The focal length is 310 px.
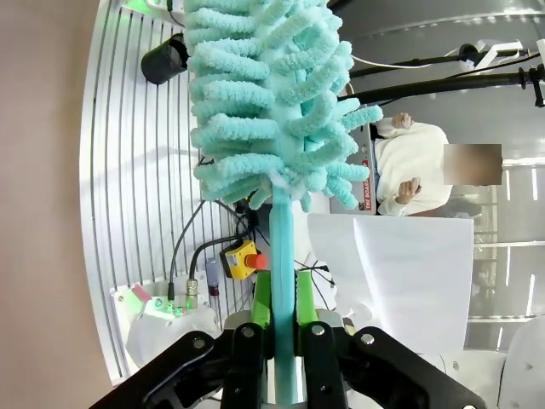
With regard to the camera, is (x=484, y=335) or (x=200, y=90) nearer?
(x=200, y=90)

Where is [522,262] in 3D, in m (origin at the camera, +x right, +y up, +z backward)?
(1.749, -0.315, -1.705)

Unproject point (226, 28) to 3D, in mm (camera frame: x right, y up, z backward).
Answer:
(-22, 79, -110)

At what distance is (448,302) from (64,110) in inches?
29.52

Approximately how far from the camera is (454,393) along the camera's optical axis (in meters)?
0.071

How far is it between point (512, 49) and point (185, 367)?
131.1 cm

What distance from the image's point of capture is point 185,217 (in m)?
0.513

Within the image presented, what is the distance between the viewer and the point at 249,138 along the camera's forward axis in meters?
0.110

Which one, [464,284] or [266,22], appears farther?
[464,284]

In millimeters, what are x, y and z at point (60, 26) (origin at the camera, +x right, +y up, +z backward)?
(-308, 270, -291)

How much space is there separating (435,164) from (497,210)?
3.566ft

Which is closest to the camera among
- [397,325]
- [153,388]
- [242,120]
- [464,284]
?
[153,388]

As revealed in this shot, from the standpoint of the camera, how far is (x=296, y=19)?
103 mm

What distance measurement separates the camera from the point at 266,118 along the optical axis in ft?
0.380

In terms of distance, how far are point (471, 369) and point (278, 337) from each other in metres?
0.331

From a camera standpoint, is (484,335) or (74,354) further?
(484,335)

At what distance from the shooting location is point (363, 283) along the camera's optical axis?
0.628 meters

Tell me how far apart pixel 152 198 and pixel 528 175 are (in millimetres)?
2309

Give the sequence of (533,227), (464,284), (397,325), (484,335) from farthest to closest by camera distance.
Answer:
(484,335) > (533,227) > (397,325) > (464,284)

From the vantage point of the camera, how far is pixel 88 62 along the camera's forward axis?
34.5 cm

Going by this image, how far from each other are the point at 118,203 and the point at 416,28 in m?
2.629

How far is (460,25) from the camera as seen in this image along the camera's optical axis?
71.37 inches

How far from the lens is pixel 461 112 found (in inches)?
73.98
